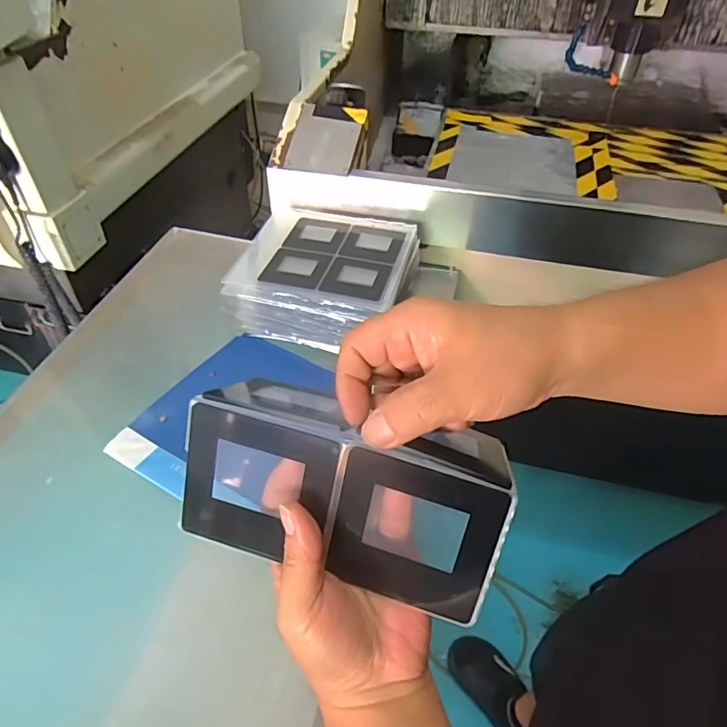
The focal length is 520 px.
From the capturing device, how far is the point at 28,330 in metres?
1.470

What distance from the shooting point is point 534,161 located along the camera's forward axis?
1.128 meters

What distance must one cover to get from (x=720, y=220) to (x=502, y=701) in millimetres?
975

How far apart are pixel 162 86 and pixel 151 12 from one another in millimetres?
179

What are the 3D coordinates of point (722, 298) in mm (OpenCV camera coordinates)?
(197, -36, 288)

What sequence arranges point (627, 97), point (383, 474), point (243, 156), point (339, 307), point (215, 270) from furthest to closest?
point (243, 156) → point (627, 97) → point (215, 270) → point (339, 307) → point (383, 474)

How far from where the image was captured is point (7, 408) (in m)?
0.656

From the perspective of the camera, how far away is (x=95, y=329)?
2.459 feet

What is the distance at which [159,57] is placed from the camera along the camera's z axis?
4.878 feet

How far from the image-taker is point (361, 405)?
0.274m

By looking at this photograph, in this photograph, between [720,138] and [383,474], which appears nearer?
[383,474]

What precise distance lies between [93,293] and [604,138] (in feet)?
4.257

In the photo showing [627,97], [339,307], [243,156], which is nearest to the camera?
[339,307]

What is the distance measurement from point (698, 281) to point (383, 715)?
0.292 meters

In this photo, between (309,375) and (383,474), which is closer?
(383,474)

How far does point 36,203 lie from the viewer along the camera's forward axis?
106.0cm

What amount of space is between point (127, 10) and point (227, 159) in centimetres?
67.4

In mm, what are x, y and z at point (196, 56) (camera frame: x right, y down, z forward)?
(-524, -961, 1635)

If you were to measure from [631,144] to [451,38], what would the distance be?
54.3cm

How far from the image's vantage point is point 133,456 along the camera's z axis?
59.2 centimetres

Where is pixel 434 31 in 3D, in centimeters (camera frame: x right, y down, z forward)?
(18.1, -84.7, 133.5)

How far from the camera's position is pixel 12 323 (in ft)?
4.752

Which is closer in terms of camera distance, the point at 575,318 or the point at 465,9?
the point at 575,318
